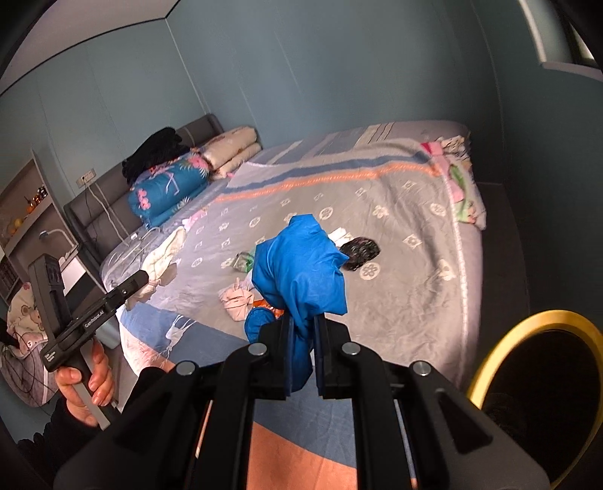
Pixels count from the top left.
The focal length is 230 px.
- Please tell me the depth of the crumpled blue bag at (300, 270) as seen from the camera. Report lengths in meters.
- 0.119 metres
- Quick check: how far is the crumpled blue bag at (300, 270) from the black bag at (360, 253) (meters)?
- 0.352 metres
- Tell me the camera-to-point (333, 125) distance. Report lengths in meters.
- 1.664 metres
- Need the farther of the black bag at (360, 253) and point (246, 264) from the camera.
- point (246, 264)
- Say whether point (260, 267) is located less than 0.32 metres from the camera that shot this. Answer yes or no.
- yes
